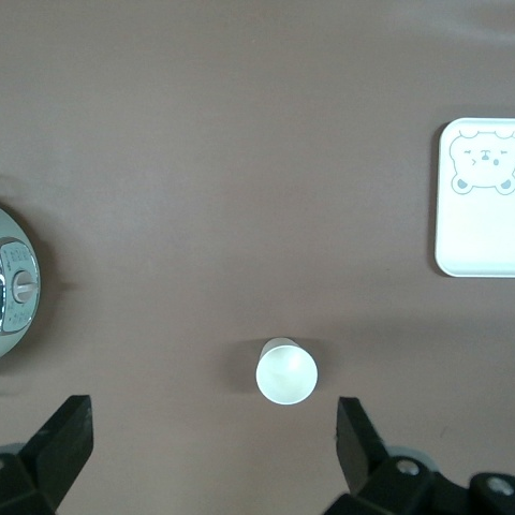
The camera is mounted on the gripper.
Do you know how wide the cup is? Give it in cm. Roughly is fine.
8 cm
Depth to the cream bear tray, please. Give it in cm. Roughly is fine.
58 cm
I'm wondering how far the cream bear tray at column 510, row 172 is from the cup at column 285, row 369. Give it in cm. Roughly is fine.
42 cm
How much distance separates the camera from the cup? Give it in cm. Roughly is fine.
52 cm
